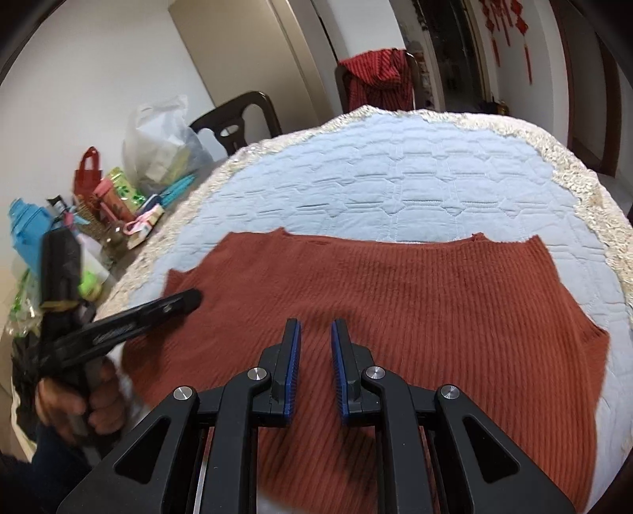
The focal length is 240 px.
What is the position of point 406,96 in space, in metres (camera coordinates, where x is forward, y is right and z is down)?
(0.753, 0.367, -0.676)

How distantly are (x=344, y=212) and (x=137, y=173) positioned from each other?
35.31 inches

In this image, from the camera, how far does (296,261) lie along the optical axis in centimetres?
21.0

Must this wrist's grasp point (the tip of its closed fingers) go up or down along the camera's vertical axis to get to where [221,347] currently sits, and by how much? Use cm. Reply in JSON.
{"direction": "down", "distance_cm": 2.3}

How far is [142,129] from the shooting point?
601mm

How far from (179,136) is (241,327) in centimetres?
85.7

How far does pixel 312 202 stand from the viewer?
288 millimetres

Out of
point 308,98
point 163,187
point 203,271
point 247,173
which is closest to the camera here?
point 203,271

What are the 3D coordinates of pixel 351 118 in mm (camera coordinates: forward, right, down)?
(475, 83, -331)

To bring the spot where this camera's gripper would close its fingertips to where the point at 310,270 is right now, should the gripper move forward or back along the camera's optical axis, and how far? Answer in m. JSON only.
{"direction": "forward", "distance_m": 0.069}

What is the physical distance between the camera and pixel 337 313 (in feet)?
0.513

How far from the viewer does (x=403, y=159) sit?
0.295 meters

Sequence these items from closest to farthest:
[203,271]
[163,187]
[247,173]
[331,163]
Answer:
[203,271] → [331,163] → [247,173] → [163,187]

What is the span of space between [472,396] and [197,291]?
0.746ft

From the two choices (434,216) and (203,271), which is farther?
(203,271)

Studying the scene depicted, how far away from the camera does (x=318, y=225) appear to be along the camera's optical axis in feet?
0.828

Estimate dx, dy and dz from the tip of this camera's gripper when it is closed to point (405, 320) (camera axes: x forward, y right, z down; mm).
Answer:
(7, 53, -4)

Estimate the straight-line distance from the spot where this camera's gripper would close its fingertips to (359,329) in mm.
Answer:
28

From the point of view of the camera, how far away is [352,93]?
0.864 meters

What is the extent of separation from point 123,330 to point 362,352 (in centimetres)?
16.0

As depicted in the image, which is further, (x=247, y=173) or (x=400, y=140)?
(x=247, y=173)

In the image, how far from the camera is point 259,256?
0.753 ft

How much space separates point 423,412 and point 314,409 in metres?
0.060

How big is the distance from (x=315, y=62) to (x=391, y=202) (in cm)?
99.9

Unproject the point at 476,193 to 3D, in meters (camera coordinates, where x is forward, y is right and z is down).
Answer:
(0.208, 0.172, -0.077)

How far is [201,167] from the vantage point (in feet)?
2.513

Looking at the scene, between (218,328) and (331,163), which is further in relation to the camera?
(331,163)
